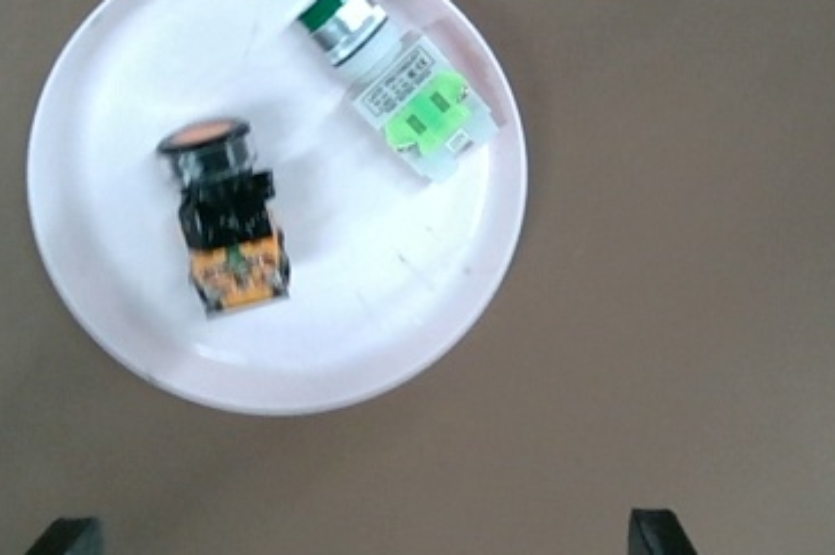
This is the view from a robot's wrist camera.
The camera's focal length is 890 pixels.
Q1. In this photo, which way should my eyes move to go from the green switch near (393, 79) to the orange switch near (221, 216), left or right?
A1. left

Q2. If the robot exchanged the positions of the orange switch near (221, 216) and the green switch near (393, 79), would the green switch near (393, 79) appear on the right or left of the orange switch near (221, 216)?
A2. left

